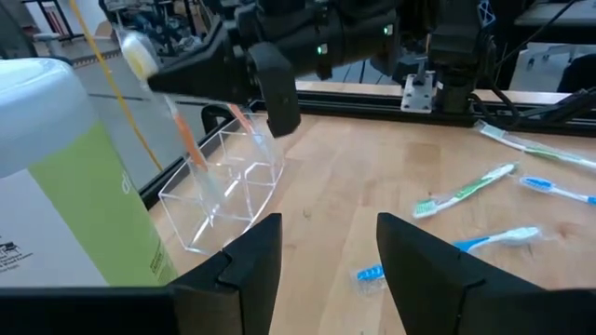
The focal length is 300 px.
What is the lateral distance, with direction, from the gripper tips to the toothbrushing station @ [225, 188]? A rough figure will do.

Left: 11 cm.

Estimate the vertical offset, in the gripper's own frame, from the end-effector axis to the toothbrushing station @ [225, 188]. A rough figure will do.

Down: 11 cm.

